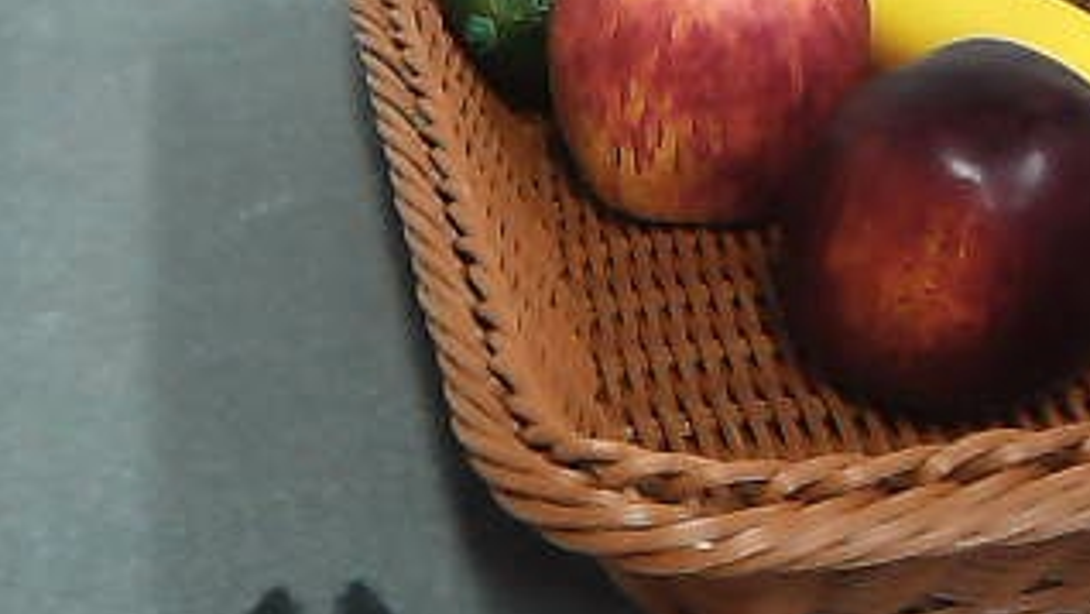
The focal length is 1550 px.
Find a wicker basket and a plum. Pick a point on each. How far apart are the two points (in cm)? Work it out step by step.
Wicker basket: at (814, 529), depth ≈ 20.5 cm
Plum: at (961, 224), depth ≈ 26.4 cm
Difference in the image plane ≈ 6.0 cm
Depth difference = 26.4 − 20.5 = 5.9 cm
Straight-line distance = √(difference in the image plane² + depth difference²) = √(6.0² + 5.9²) = 8.4 cm
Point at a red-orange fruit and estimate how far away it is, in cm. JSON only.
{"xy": [707, 56], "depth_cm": 32.0}
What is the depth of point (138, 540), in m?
0.305
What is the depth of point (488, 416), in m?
0.229
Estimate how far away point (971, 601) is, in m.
0.240
